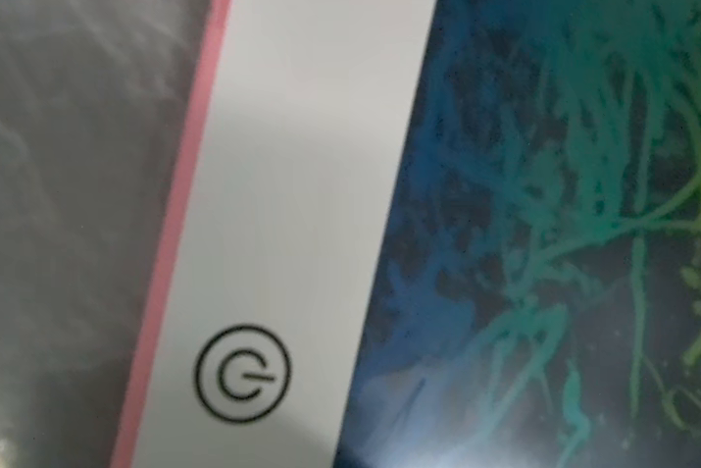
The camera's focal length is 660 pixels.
* **required jaw opening for the printed circular button symbol at (243, 370) (cm):** 1.3
